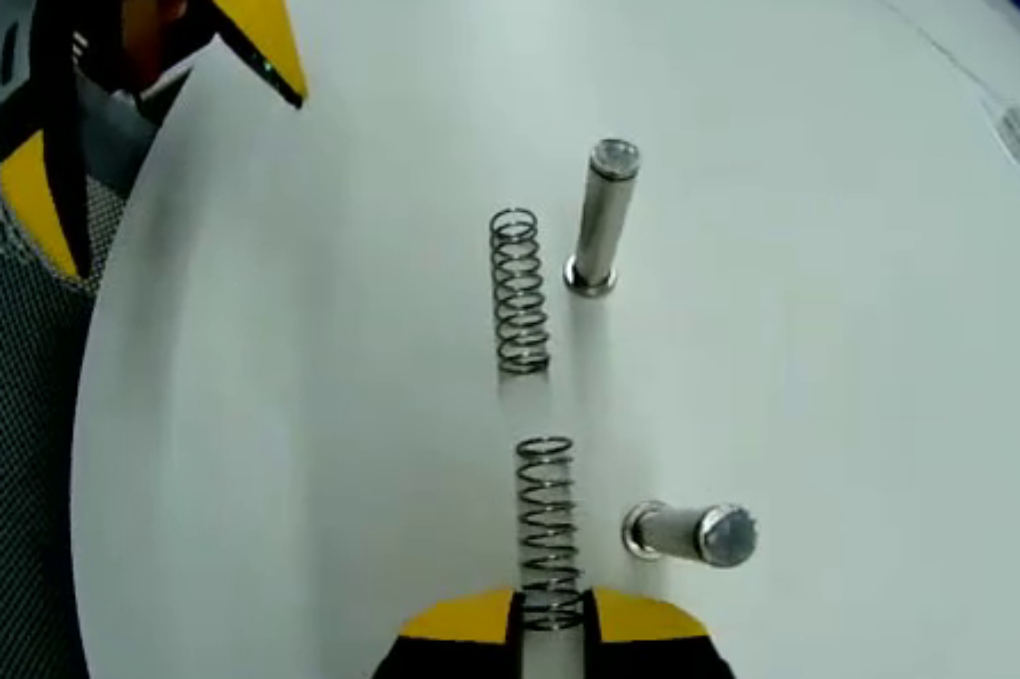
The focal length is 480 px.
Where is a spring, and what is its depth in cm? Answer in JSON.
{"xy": [543, 460], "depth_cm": 13.6}
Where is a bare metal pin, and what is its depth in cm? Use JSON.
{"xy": [588, 273], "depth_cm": 14.4}
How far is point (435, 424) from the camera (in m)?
0.14
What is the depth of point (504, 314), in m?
0.15
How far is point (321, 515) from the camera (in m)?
0.13
